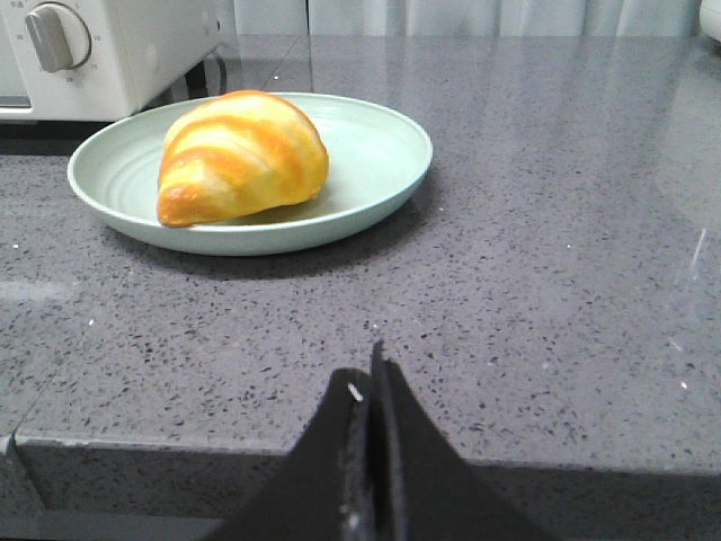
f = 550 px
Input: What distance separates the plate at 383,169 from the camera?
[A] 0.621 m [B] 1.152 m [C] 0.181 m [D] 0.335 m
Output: D
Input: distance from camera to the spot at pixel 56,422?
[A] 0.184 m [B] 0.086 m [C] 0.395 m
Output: A
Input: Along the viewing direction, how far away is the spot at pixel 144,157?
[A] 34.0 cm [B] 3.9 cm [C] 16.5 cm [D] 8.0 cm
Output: A
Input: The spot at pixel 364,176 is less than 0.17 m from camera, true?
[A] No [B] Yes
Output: A
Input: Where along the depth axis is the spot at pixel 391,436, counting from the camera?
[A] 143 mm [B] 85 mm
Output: B
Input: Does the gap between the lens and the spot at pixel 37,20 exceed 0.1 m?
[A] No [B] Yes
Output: B
